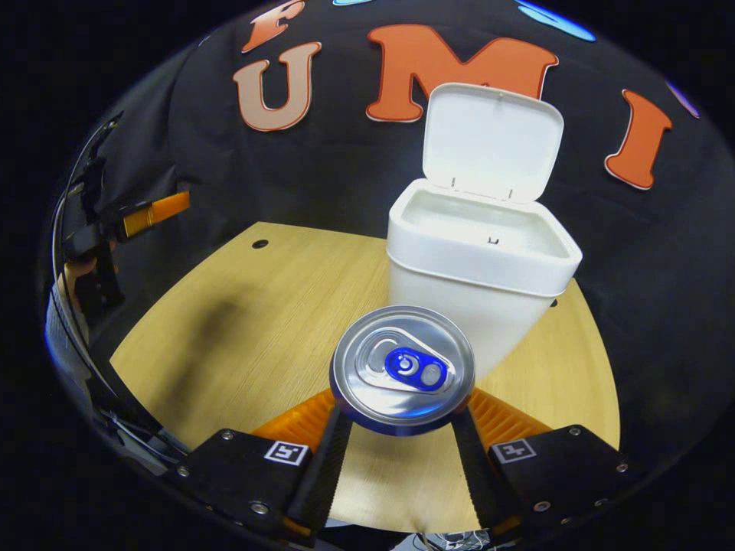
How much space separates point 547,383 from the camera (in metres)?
0.269

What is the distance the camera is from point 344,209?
2.062ft

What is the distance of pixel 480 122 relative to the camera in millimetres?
244

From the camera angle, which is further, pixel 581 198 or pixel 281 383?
pixel 581 198

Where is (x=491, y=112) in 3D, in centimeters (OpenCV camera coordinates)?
(15.4, -25.1, 22.4)

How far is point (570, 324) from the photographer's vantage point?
0.365m

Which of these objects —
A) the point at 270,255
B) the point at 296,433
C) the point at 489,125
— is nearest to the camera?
the point at 296,433

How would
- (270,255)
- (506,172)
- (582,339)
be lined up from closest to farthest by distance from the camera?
(506,172) → (582,339) → (270,255)

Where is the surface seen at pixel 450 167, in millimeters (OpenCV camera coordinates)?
(117, -182, 312)

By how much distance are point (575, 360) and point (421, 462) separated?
33.0cm

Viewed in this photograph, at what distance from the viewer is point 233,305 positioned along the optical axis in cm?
42.1

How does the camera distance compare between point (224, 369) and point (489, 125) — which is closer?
point (489, 125)

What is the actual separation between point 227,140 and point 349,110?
14.20 inches

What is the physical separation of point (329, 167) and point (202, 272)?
426 mm

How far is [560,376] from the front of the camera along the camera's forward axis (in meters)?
0.272

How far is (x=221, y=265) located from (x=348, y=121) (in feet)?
1.556

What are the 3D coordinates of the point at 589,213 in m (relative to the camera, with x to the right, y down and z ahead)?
(0.517, -0.177, 0.381)

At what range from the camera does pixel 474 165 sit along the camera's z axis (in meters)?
0.298

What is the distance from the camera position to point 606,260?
1.448 feet

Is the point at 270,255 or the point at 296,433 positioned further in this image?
the point at 270,255

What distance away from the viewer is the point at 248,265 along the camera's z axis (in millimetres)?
524

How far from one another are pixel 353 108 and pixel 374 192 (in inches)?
9.49

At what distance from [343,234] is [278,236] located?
0.181m
